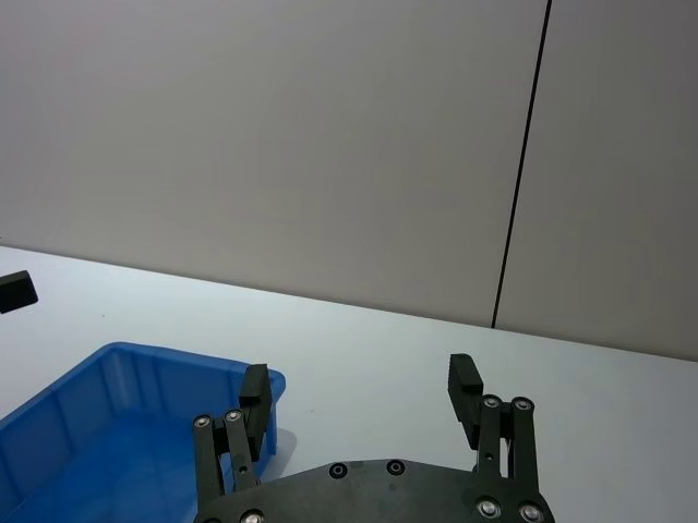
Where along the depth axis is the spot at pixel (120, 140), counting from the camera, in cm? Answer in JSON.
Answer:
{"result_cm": 62}
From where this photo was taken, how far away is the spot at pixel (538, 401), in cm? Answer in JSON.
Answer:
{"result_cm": 44}
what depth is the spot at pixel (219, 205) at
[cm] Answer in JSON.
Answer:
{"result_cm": 62}
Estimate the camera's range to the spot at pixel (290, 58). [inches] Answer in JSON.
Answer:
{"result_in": 20}
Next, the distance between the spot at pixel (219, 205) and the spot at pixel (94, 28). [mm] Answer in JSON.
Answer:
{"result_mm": 277}
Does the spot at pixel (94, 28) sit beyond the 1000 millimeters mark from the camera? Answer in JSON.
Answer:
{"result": false}
